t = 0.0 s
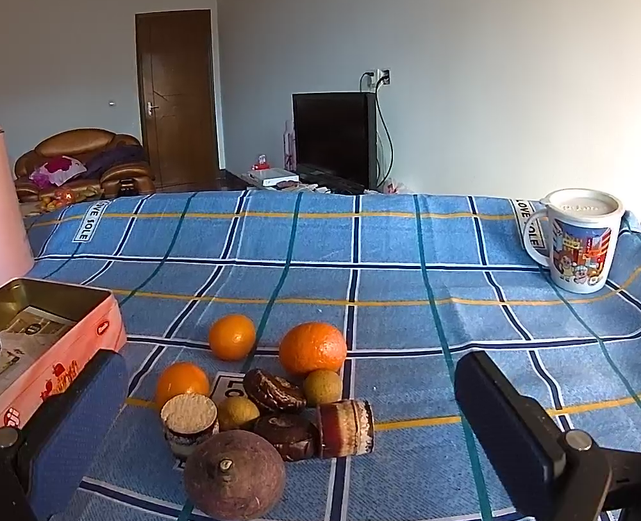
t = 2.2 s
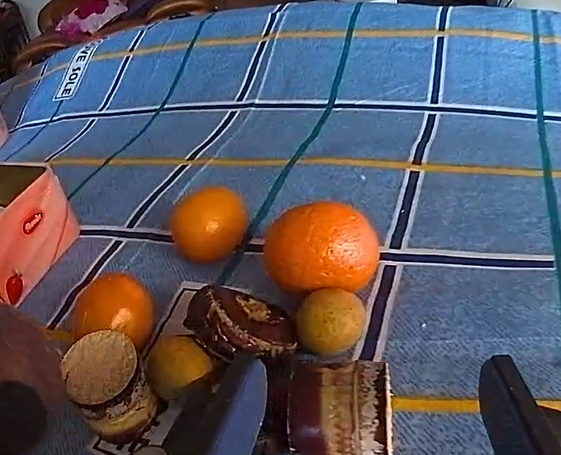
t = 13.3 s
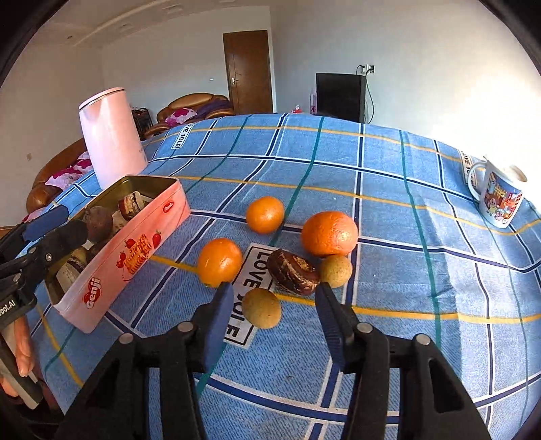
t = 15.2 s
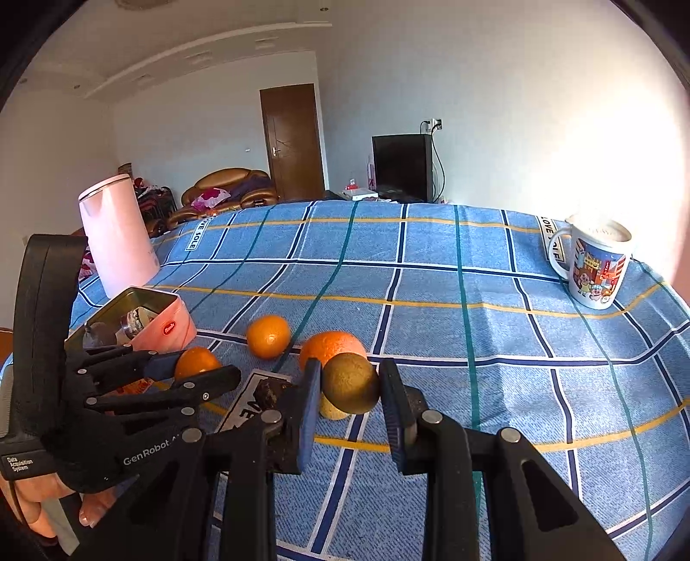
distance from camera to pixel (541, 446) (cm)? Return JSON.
{"estimate_cm": 11.7}
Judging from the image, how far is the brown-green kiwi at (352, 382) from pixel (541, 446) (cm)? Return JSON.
{"estimate_cm": 13.9}
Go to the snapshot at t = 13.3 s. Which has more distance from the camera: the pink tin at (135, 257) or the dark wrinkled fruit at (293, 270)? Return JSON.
{"estimate": "pink tin"}
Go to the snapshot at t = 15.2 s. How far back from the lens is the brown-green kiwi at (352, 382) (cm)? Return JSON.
{"estimate_cm": 10.5}
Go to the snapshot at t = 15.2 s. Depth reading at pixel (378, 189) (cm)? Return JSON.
{"estimate_cm": 206.9}
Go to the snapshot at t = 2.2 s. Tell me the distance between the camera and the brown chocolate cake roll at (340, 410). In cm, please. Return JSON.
{"estimate_cm": 12.9}
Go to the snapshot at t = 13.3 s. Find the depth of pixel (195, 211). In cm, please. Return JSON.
{"estimate_cm": 24.6}
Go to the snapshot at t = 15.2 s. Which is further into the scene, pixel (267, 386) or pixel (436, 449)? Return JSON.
{"estimate": "pixel (267, 386)"}
